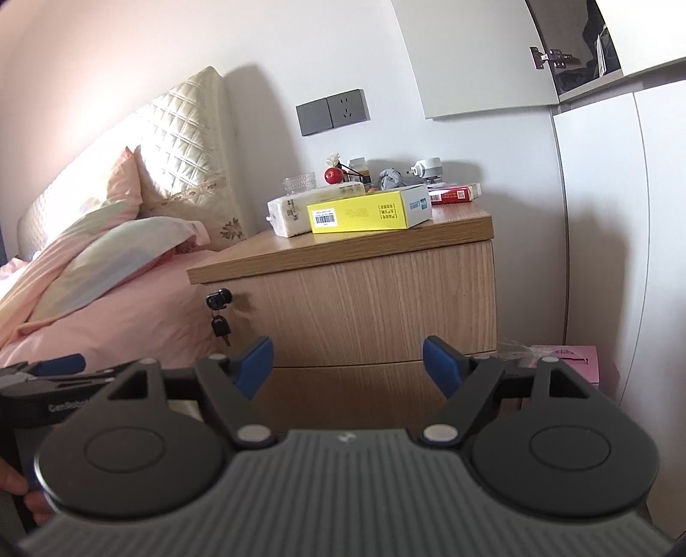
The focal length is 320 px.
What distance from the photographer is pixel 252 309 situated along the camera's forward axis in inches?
16.59

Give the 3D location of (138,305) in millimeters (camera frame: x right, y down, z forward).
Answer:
(-350, 66, 447)

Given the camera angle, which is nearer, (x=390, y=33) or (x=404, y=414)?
(x=404, y=414)

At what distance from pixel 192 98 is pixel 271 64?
23.5 centimetres

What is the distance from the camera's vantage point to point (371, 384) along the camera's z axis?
0.413m

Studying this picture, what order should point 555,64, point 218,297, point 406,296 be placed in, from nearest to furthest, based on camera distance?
point 406,296 < point 218,297 < point 555,64

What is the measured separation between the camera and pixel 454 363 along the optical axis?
0.096 m

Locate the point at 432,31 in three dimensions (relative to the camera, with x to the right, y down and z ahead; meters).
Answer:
(0.206, -0.570, 0.598)

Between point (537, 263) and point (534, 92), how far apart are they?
1.457 feet

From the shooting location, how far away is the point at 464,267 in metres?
0.337

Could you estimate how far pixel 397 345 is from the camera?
0.386m

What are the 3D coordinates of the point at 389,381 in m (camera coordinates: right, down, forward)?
(0.056, 0.153, 0.404)

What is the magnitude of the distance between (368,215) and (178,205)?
0.626 m

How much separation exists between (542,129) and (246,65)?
817mm

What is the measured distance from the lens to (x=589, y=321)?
0.604 m

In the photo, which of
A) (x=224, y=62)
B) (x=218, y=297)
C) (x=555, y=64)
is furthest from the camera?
(x=224, y=62)

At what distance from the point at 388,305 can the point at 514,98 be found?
613mm

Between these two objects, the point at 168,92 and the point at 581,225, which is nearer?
the point at 581,225

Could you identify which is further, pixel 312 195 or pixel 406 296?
pixel 312 195

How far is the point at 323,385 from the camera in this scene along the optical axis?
1.416 feet

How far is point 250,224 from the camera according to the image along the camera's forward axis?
832mm

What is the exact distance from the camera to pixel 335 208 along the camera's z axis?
1.284ft

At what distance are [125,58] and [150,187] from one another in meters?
0.647
